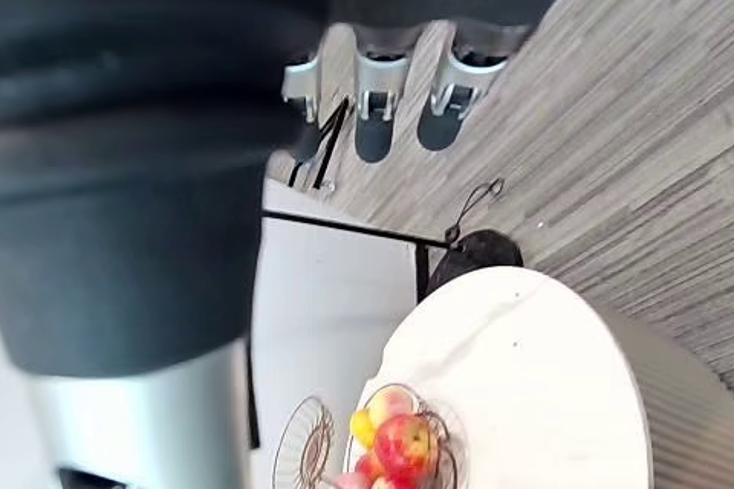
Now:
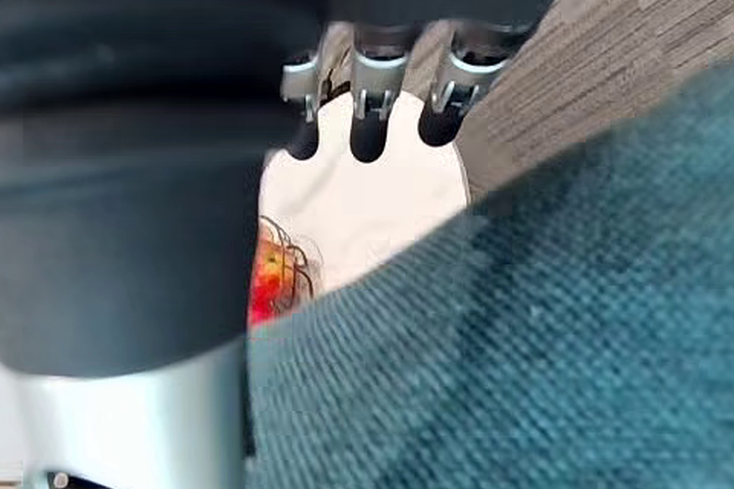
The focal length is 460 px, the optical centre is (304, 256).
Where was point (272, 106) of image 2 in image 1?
on the gripper
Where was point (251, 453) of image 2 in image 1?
on the gripper
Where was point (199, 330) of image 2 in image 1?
on the gripper
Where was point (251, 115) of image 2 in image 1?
on the gripper
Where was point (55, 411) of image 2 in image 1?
on the gripper
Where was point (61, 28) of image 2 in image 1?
on the gripper
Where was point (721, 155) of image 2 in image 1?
out of view
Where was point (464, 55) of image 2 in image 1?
on the gripper
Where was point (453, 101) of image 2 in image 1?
on the gripper
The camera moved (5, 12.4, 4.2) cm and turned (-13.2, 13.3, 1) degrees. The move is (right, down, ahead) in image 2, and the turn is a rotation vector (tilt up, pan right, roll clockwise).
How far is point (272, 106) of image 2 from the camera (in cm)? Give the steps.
In image 1: it moves with the camera, so can't triangulate
Estimated depth ~ 6.4 cm
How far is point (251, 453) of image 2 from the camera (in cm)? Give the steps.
In image 1: it moves with the camera, so can't triangulate
Estimated depth ~ 8.4 cm
